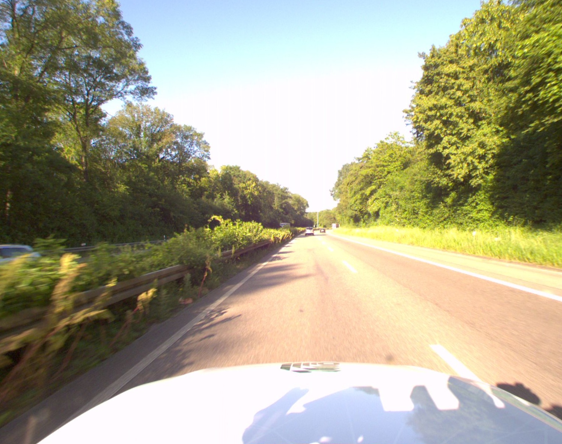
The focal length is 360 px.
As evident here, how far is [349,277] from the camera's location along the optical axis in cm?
1071

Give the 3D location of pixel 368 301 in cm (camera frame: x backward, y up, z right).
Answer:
(-724, -161, 180)

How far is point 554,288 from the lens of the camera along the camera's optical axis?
805 centimetres

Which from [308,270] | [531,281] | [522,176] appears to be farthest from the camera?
[522,176]

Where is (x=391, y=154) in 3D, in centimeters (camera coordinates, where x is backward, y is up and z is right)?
(-6415, 1198, 2014)

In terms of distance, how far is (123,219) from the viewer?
40.8m

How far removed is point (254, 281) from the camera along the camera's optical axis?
34.3ft

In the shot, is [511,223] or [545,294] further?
[511,223]

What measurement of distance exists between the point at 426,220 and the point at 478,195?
1121 cm

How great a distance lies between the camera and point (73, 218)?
30706 millimetres

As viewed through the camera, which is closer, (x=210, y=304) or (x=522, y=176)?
(x=210, y=304)

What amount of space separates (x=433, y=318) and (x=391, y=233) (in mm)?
33369

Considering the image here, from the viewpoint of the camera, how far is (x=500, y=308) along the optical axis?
6320 mm

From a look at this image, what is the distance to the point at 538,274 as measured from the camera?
33.8 feet

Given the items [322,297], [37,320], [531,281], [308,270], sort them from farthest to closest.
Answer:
[308,270] → [531,281] → [322,297] → [37,320]

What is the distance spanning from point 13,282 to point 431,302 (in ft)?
21.6

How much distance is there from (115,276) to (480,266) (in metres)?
12.5

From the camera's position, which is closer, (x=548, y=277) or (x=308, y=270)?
(x=548, y=277)

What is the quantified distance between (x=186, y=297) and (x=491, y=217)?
22.7m

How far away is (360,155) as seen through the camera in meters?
61.8

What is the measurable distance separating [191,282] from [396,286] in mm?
4979

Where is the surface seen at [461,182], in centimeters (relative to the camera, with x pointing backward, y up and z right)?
(-2811, 308, 1458)

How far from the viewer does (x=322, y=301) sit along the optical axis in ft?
24.7
